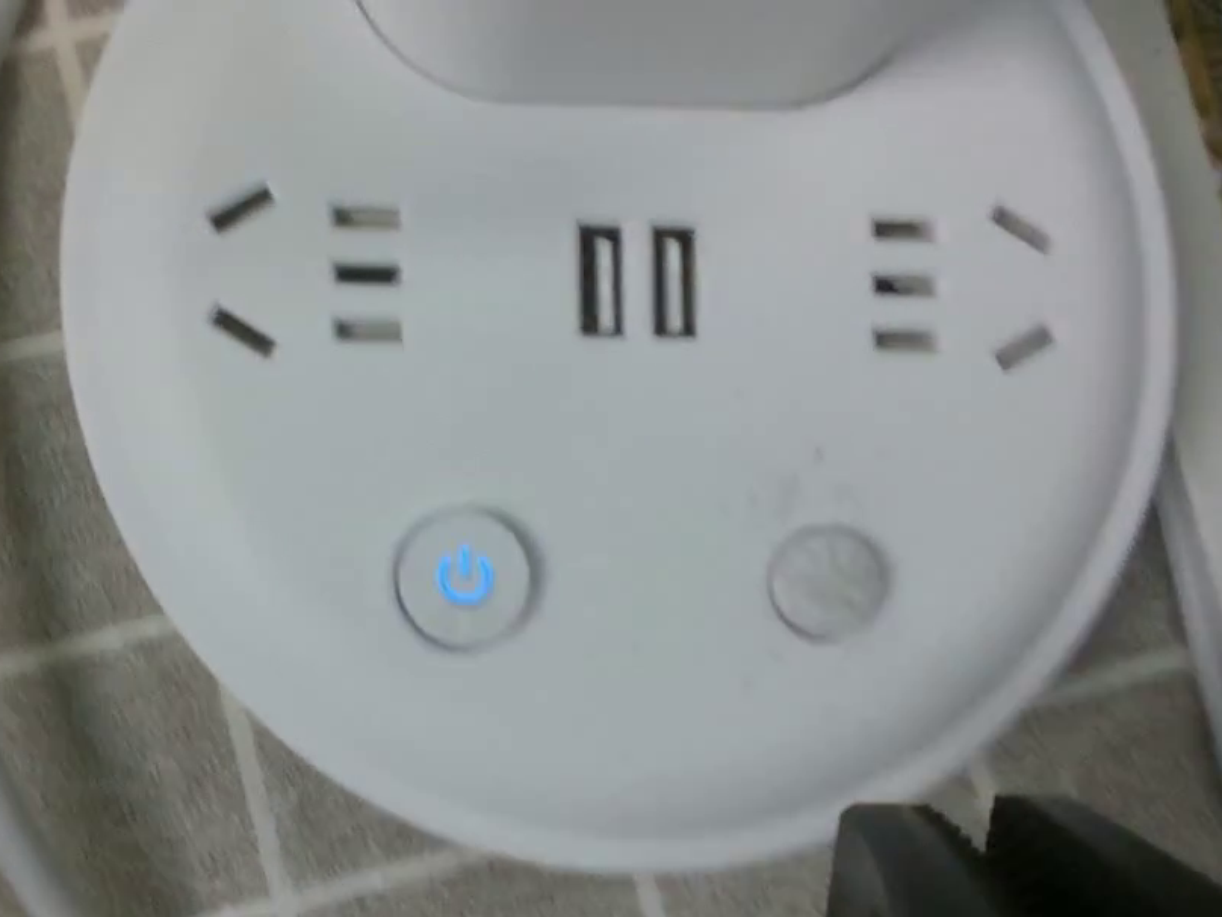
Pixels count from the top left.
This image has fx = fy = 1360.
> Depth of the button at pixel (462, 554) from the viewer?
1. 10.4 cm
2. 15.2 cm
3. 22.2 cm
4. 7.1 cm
2
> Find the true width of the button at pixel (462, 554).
1.5 cm
